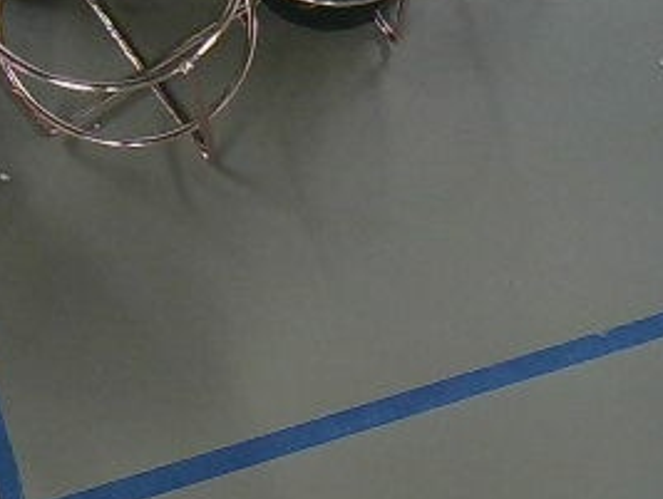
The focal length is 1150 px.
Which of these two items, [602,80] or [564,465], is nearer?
[564,465]

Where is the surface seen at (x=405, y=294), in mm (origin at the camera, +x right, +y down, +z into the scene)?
(29, 17, 449)

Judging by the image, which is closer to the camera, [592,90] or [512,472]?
[512,472]

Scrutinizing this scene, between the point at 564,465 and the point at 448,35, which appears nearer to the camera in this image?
the point at 564,465

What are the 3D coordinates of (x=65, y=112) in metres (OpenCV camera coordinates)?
(-0.099, -0.050, 0.454)

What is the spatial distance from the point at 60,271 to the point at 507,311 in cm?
17.0

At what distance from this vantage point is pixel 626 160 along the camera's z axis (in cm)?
46.3

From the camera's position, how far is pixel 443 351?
1.463 feet

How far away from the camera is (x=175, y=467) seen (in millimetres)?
434

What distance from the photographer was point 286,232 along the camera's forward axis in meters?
0.452

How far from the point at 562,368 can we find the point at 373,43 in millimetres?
149

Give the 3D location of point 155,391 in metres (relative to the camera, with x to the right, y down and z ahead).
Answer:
(-0.066, 0.053, 0.438)

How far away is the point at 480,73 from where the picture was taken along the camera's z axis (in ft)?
1.532

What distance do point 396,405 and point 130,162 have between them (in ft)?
0.449

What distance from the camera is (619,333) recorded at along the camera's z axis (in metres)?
0.451

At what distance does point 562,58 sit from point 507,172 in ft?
0.173

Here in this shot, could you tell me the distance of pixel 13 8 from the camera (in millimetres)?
461

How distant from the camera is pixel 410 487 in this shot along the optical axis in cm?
43.6

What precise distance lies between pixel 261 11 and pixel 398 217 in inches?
3.79

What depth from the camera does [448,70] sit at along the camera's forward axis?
467 millimetres

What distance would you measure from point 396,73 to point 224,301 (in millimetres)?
113
